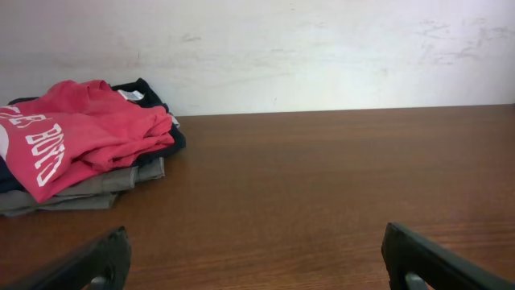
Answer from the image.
Input: Should you shift left or right to be lined up with the fabric seen at <18, 204>?
Output: Left.
Input: Should you shift left or right to be lined up with the red cloth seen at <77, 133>?
Output: Left.
Input: Compute the depth of the red cloth in camera coordinates. [cm]
Output: 35.0cm.
Input: How far does the TCP still need to travel forward to reach the level of the fabric seen at <18, 204> in cm?
Output: 18.4cm.
